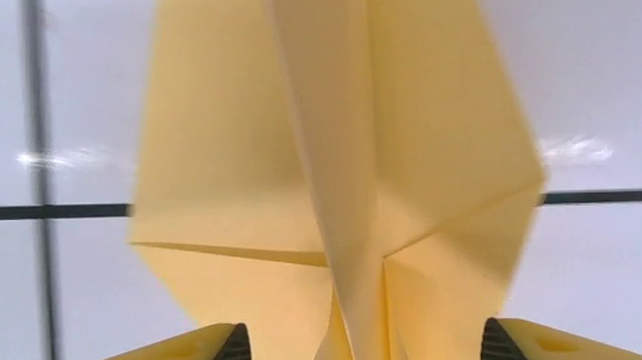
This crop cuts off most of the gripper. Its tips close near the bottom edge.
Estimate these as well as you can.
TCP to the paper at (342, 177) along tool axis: 6 cm
